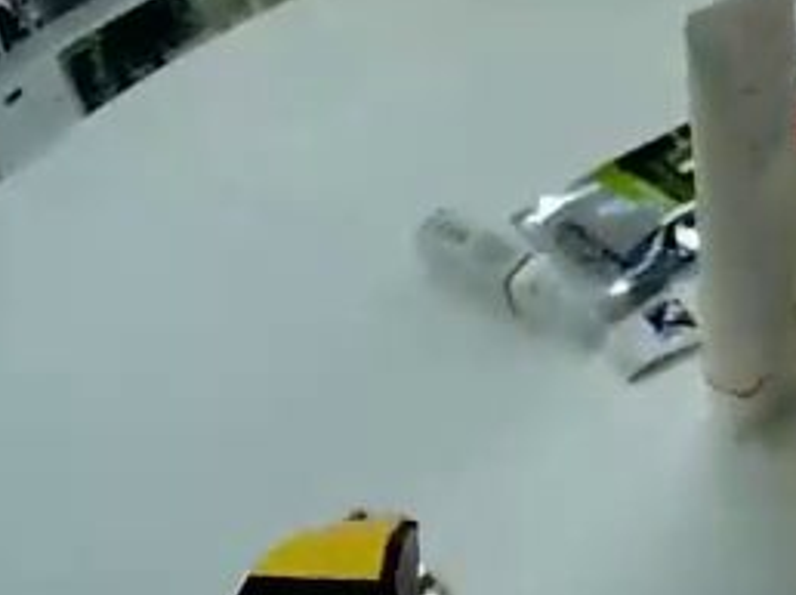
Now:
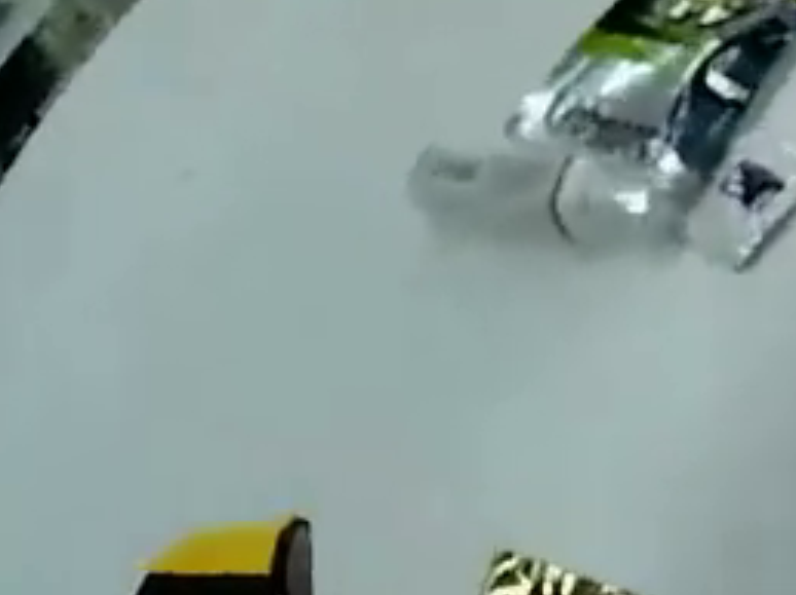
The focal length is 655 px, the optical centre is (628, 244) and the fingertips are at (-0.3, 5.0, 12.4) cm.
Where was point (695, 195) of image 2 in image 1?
[623, 313]
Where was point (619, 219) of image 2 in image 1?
[555, 308]
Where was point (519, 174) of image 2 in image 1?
[496, 250]
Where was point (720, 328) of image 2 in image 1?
[598, 428]
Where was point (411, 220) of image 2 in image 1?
[410, 267]
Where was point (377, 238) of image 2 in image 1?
[373, 276]
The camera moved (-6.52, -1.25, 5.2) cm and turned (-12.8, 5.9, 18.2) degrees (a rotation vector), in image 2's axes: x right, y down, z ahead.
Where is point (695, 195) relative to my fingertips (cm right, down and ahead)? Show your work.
Match in image 1: (623, 313)
Lens distortion: small
Corrected for the turn = (623, 313) rotated by (12.8, -5.9, -18.2) degrees = (555, 177)
Disparity in x = 555 − 695 = -140 px
Pixels from centre = 555 − 628 = -73 px
Depth = (focal length × move right − pixels from centre × move ahead) ÷ disparity = (655 × (-6.52) − (-73) × 5.2) ÷ (-140) = (-4270.6 − (-379.6)) ÷ (-140) = -3891 ÷ (-140) = 27.8 cm
Right of the camera = (x − centre x) × depth ÷ focal length = (695 − 628) × 27.8 ÷ 655 = 2.8 cm
Down from the camera = (y − centre y) × depth ÷ focal length = (195 − 244) × 27.8 ÷ 655 = -2.1 cm
From the fingertips = (right, down, depth) − fingertips = (2.8, -2.1, 27.8) − (-0.3, 5.0, 12.4) = (3.1, -7.1, 15.4) cm
Would closing now pinch that exact spot? no
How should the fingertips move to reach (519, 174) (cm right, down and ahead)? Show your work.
Match in image 1: (496, 250)
Lens distortion: small
Corrected for the turn = (496, 250) rotated by (12.8, -5.9, -18.2) degrees = (407, 156)
Disparity in x = 407 − 519 = -112 px
Pixels from centre = 407 − 628 = -221 px
Depth = (focal length × move right − pixels from centre × move ahead) ÷ disparity = (655 × (-6.52) − (-221) × 5.2) ÷ (-112) = (-4270.6 − (-1149.2)) ÷ (-112) = -3121.4 ÷ (-112) = 27.9 cm
Right of the camera = (x − centre x) × depth ÷ focal length = (519 − 628) × 27.9 ÷ 655 = -4.6 cm
Down from the camera = (y − centre y) × depth ÷ focal length = (174 − 244) × 27.9 ÷ 655 = -3.0 cm
From the fingertips = (right, down, depth) − fingertips = (-4.6, -3.0, 27.9) − (-0.3, 5.0, 12.4) = (-4.3, -8.0, 15.5) cm
Would closing now pinch that exact spot? no
